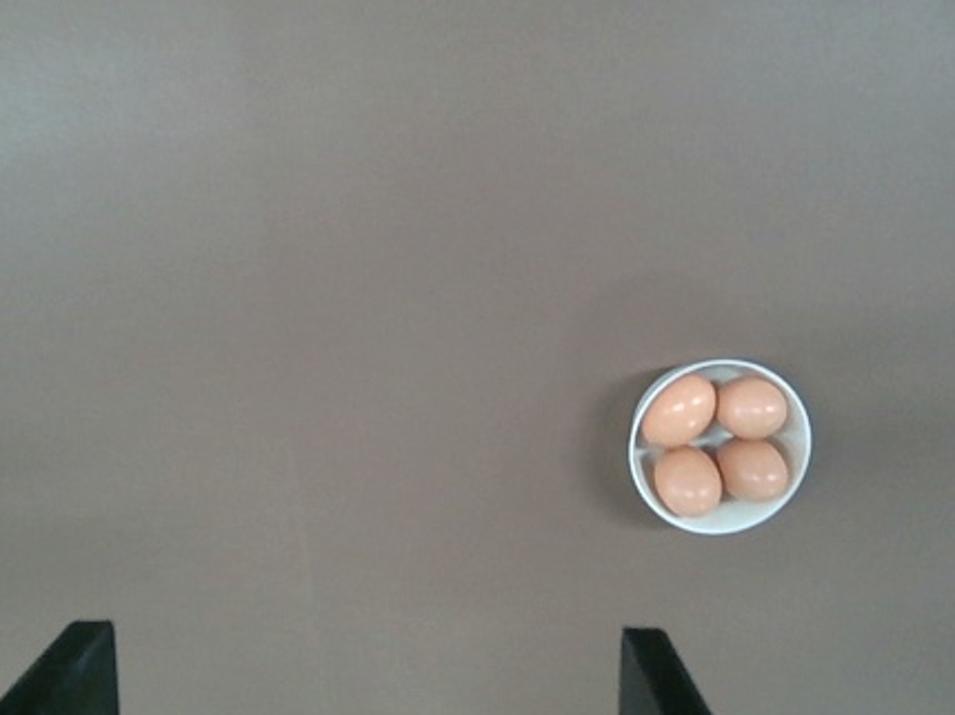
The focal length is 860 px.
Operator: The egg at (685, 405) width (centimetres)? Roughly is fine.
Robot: 4 cm
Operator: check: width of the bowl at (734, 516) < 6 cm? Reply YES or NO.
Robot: NO
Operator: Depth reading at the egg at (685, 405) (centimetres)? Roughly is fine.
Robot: 55 cm
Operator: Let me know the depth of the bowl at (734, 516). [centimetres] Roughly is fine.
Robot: 58 cm
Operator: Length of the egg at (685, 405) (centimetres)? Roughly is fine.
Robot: 6 cm
